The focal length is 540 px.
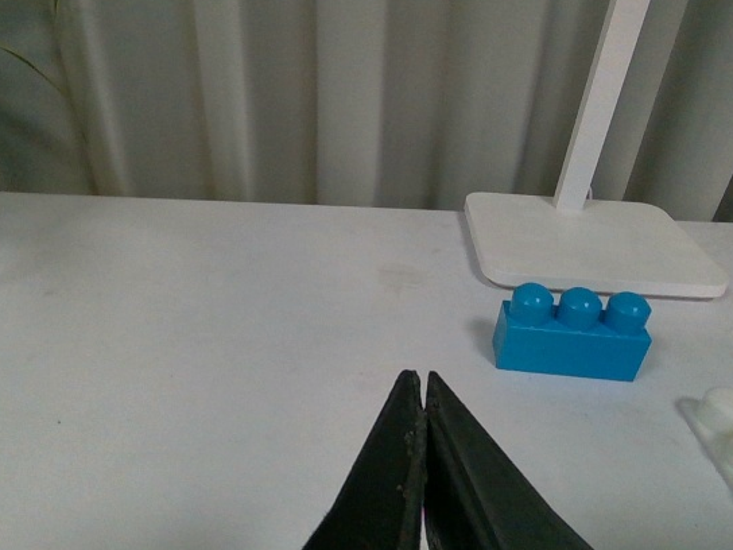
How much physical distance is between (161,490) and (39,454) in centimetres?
7.8

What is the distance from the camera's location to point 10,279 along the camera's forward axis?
17.54 inches

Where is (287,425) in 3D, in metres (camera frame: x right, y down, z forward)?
(-0.048, 0.092, 0.326)

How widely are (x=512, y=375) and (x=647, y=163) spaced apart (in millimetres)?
408

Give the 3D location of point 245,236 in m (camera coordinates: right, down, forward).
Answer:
(-0.119, -0.038, 0.532)

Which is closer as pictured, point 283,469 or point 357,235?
point 283,469

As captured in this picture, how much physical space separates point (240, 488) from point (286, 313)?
0.16 meters

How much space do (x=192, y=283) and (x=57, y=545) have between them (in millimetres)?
235

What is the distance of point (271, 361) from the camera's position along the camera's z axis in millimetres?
375

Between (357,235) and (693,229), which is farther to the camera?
(693,229)

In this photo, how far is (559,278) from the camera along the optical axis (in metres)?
0.46

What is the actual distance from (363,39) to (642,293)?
1.191 feet

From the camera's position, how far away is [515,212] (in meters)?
0.56

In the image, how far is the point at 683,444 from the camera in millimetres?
325

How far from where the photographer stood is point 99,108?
23.05 inches

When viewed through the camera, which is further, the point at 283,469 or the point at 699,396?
the point at 699,396

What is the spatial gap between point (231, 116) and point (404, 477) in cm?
57.7

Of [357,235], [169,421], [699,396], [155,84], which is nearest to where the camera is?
[169,421]

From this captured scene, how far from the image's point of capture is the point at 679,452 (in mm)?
320

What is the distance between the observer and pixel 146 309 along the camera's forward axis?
0.42 metres

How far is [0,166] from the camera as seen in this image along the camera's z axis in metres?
0.64

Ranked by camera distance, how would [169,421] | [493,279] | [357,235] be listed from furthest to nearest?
1. [357,235]
2. [493,279]
3. [169,421]

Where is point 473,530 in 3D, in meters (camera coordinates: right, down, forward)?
(0.013, 0.031, 0.065)
